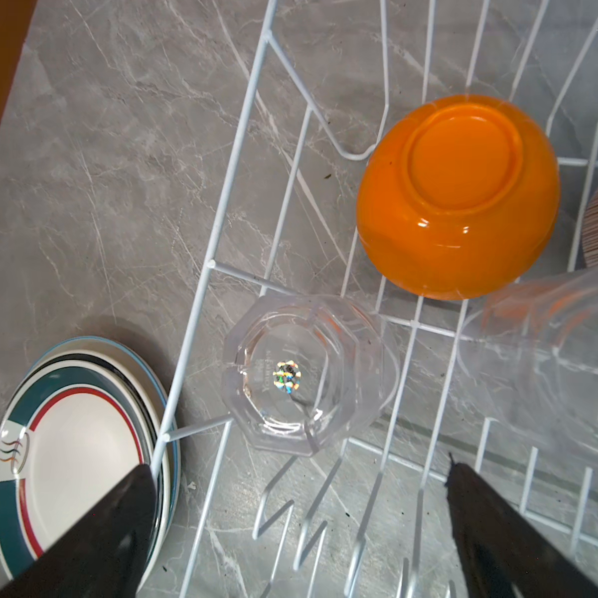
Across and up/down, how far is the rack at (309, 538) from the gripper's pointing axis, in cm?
0.9 cm right, then 17.4 cm down
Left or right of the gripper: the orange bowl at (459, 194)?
right
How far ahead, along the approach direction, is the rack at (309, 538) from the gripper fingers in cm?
around 8.0 cm
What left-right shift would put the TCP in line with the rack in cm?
0.9 cm right
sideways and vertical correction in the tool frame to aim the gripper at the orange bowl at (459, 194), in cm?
8.0 cm right, then 5.3 cm up
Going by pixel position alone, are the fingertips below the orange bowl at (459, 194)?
yes
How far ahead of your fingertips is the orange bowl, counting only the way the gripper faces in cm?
around 10.5 cm
